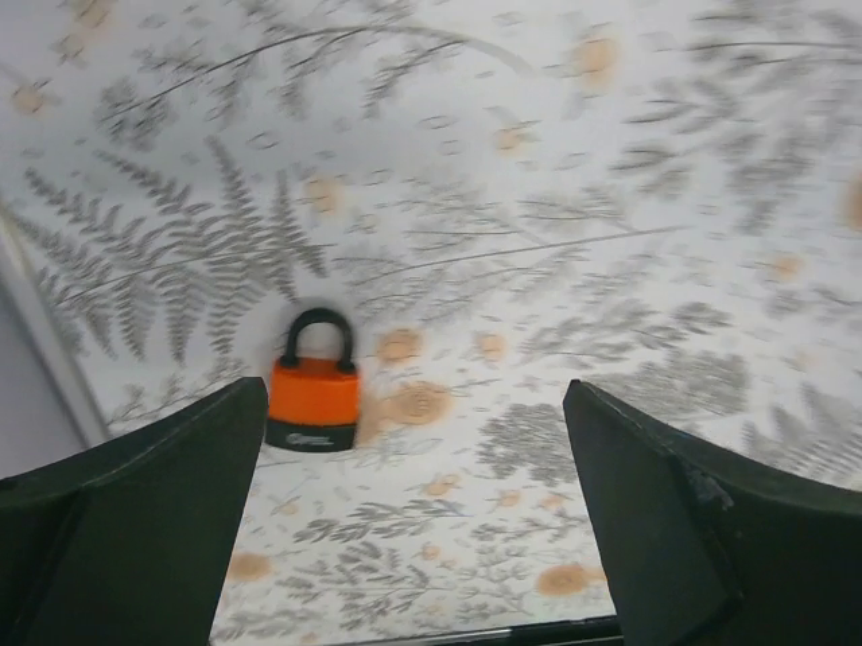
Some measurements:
(1) The orange padlock: how wide? Tell me briefly.
Solution: My estimate is 3.9 cm.
(2) In this picture, how far from the camera is the orange padlock? Tell me briefly.
Solution: Depth: 24.6 cm.
